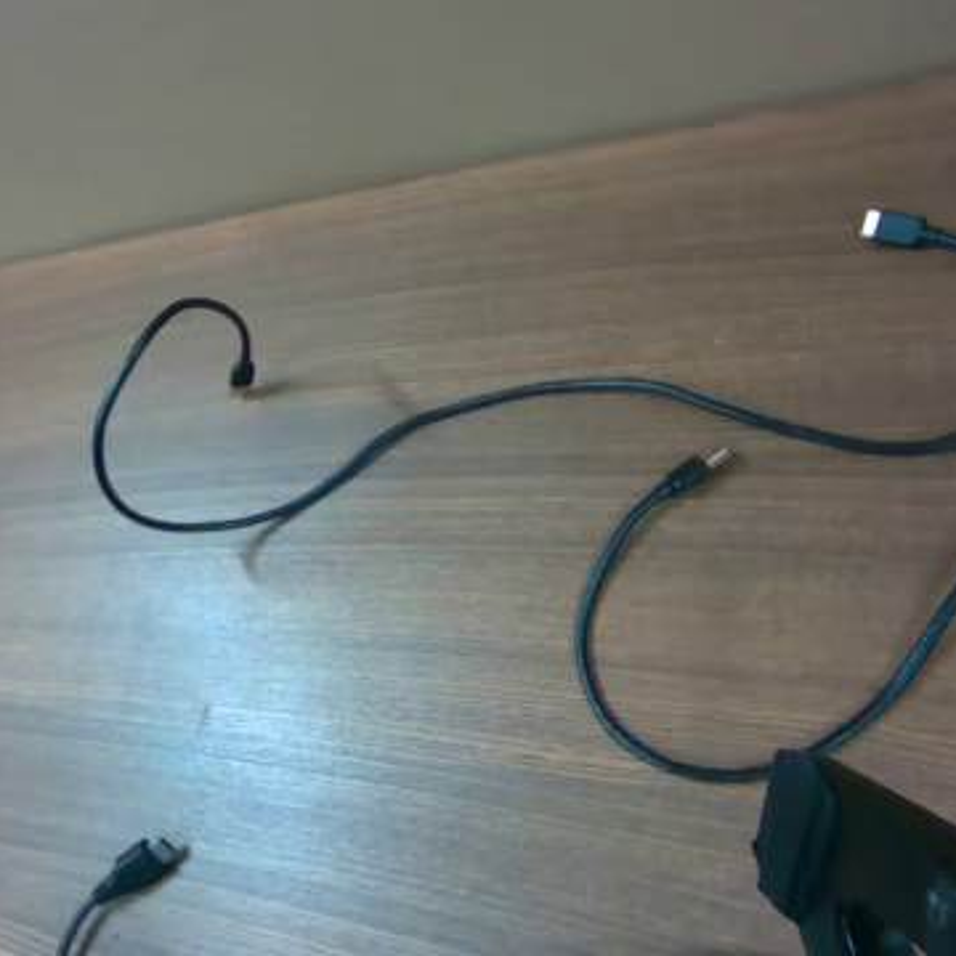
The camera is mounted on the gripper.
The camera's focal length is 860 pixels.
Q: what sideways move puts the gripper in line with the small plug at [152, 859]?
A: Looks like 11.5 cm left.
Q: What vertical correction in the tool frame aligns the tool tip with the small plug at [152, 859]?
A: Go 30.4 cm down.
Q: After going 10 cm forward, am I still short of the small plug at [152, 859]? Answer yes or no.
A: Yes.
